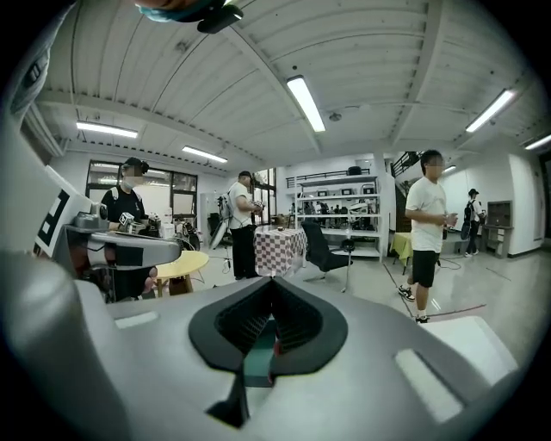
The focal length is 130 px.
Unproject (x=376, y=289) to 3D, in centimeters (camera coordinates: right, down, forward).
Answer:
(126.4, 89.7, 126.8)

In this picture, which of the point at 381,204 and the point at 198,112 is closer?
the point at 198,112

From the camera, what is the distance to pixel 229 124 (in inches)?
97.67

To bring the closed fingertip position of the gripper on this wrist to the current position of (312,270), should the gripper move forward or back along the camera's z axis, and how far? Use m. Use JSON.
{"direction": "forward", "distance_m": 1.849}

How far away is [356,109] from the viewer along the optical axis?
1891 millimetres

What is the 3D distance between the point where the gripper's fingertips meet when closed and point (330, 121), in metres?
3.42

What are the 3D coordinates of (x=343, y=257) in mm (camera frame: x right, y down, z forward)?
(816, 482, 1434)

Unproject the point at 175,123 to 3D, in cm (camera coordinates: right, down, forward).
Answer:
(-203.6, -192.5, 193.7)

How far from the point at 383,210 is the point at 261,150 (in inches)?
149.97

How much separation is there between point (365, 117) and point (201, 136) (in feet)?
12.19

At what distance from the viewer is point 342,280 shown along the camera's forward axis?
1.61 metres

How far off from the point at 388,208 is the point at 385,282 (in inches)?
69.92

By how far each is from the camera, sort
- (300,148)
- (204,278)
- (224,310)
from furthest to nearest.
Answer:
(300,148)
(204,278)
(224,310)

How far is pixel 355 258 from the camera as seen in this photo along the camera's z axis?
227.9 centimetres

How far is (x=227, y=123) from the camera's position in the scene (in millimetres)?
2440

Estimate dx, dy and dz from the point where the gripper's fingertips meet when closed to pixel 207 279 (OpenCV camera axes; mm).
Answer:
(-995, 858, 1598)

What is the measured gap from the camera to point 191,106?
1700 millimetres

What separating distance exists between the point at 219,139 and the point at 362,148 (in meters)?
3.79

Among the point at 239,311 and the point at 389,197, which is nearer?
the point at 239,311

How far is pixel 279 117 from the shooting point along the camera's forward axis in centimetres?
237.7

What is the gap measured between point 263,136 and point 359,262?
3627 mm

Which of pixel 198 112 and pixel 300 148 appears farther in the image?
pixel 300 148

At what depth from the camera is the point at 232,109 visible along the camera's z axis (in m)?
2.02

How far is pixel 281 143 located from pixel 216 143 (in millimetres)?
1808

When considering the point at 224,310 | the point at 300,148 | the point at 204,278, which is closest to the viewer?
the point at 224,310

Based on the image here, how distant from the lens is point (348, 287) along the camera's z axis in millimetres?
1441

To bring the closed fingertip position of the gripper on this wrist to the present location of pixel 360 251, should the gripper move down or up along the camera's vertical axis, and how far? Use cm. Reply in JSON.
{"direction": "down", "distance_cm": 66.3}
